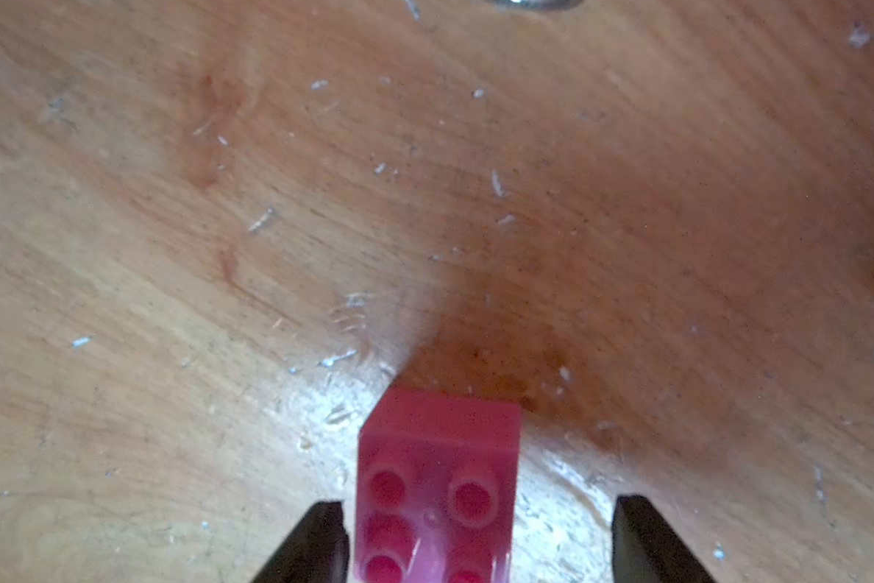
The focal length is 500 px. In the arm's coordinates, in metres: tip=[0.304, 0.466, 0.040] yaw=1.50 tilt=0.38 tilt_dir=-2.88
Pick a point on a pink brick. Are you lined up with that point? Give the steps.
Pink brick: pixel (438, 500)
Going straight down, the gripper lands at: (482, 526)
Error right in the picture ≈ -0.007 m
Error up in the picture ≈ 0.006 m
Picture right, in the arm's axes = (cos(yaw), sin(yaw)) = (cos(1.50), sin(1.50)) = (0.071, 0.997)
Picture up, in the arm's axes = (-sin(yaw), cos(yaw)) = (-0.997, 0.071)
Move = error right × picture right + error up × picture up = -0.007 × (0.071, 0.997) + 0.006 × (-0.997, 0.071) = (-0.006, -0.007) m
Target = tip + move = (0.304, 0.466) + (-0.006, -0.007) = (0.298, 0.459) m
Length of the move = √((-0.006)² + (-0.007)²) = 0.009 m
Lined up (within 0.02 m)? 0.009 < 0.02, so yes
